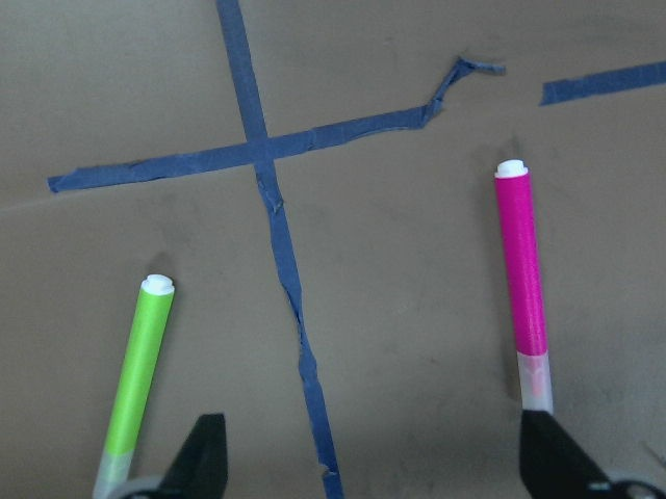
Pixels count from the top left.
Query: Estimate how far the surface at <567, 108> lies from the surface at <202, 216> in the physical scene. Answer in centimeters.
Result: About 18.2 centimeters
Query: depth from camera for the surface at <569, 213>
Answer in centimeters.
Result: About 23.9 centimeters
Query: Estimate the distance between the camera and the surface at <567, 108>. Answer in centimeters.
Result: About 22.7 centimeters
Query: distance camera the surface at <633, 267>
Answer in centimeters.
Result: About 24.7 centimeters
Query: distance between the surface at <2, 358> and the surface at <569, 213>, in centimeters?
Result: About 29.8 centimeters
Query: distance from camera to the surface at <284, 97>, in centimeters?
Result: About 22.2 centimeters
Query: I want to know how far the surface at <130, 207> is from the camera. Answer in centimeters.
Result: About 23.1 centimeters
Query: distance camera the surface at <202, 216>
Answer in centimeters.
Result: About 23.3 centimeters
